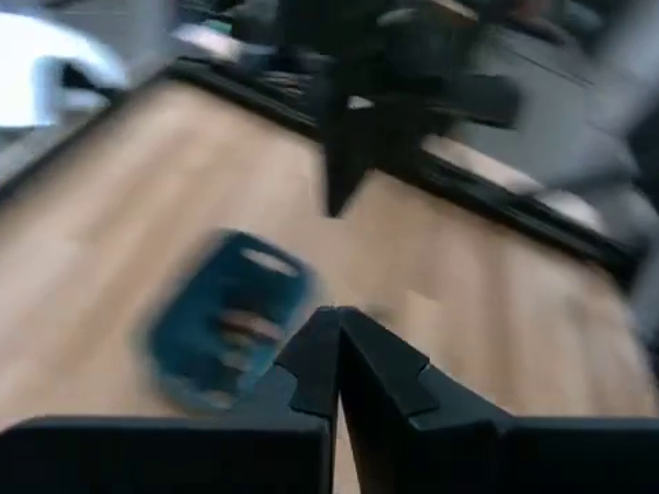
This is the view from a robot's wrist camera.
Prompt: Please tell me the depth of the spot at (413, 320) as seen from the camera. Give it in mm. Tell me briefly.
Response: The z-distance from the camera to the spot at (413, 320) is 487 millimetres.

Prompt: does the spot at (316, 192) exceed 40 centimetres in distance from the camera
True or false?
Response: true

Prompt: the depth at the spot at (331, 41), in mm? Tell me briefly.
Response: In this image, the depth of the spot at (331, 41) is roughly 223 millimetres.

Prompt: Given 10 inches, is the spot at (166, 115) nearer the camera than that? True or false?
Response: false

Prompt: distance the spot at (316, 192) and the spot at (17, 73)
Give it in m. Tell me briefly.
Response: The distance from the spot at (316, 192) to the spot at (17, 73) is 0.679 metres.

